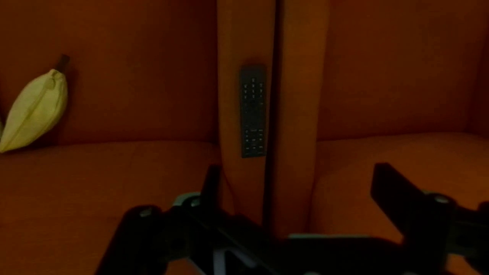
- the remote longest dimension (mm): 175
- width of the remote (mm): 47
